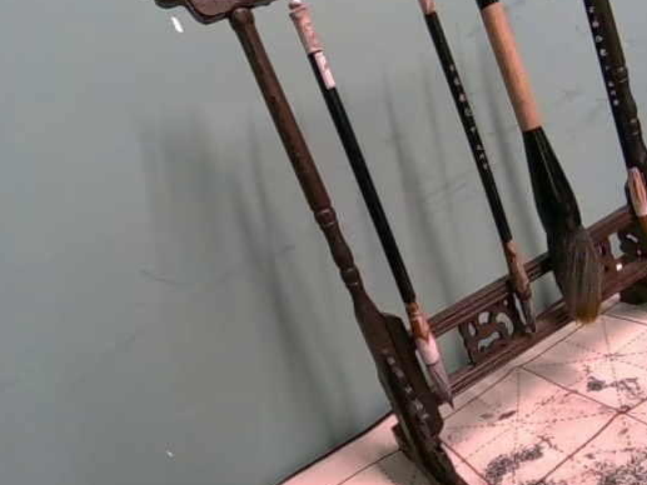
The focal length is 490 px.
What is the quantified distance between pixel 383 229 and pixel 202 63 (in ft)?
0.638

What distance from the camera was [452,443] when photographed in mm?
327

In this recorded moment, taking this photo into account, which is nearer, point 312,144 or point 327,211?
point 327,211

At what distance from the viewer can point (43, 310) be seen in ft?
1.148

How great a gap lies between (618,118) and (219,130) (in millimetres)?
282

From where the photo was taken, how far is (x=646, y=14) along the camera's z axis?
509 mm

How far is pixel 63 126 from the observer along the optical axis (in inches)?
13.53

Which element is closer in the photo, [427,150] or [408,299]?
[408,299]

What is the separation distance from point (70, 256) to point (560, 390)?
35.3 cm

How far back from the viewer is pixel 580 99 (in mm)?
472

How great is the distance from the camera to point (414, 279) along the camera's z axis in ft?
1.342

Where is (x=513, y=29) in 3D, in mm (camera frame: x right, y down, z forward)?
(174, -195, 443)

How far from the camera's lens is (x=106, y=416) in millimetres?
360

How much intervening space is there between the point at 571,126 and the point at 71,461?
51.1 cm

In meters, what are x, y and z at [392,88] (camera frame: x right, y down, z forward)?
(0.057, -0.128, 0.406)

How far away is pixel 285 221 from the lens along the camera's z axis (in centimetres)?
39.1

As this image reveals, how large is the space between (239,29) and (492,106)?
25.0 centimetres

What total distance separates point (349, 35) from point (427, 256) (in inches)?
7.52

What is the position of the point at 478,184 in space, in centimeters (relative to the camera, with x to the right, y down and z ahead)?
(13.6, -5.1, 42.9)

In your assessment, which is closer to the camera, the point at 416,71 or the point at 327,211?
the point at 327,211

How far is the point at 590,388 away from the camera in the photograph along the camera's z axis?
31.7 cm
